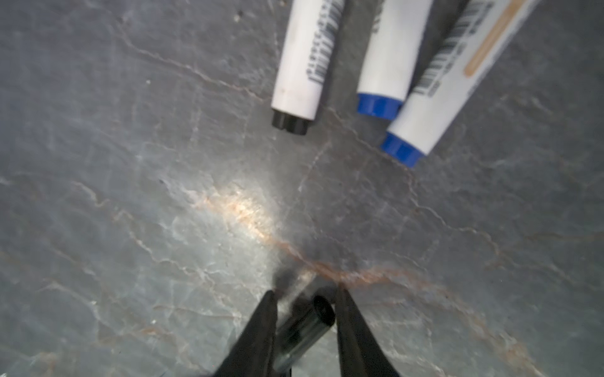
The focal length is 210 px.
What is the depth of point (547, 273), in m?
0.08
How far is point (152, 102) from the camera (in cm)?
7.9
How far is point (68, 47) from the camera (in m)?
0.08
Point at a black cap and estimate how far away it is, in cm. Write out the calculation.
Position in the image: (288, 122)
Opposite edges: (272, 118), (307, 128)
Size in the image = sqrt((307 - 272)**2 + (128 - 118)**2) = 36 px
Actual size ~ 1.1 cm
Distance = focal length * actual size / size in the image = 210 * 1.1 / 36 = 6.4 cm
